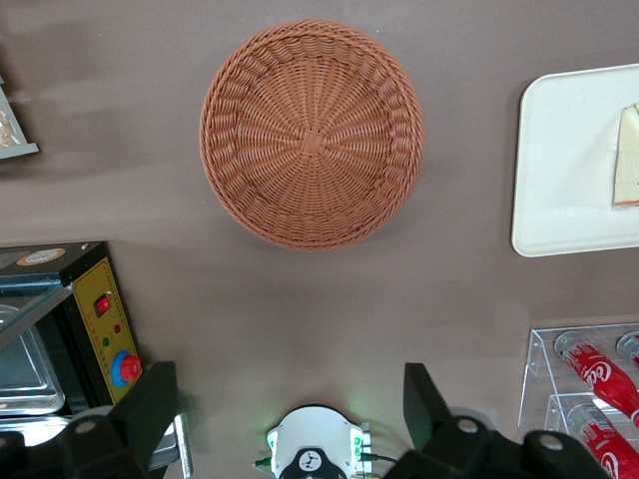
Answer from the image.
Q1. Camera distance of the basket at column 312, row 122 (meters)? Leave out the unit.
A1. 0.532

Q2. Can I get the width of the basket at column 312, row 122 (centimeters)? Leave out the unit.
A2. 28.6

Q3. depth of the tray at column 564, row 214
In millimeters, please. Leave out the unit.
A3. 588

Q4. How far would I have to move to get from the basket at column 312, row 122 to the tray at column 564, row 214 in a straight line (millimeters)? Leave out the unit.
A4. 407

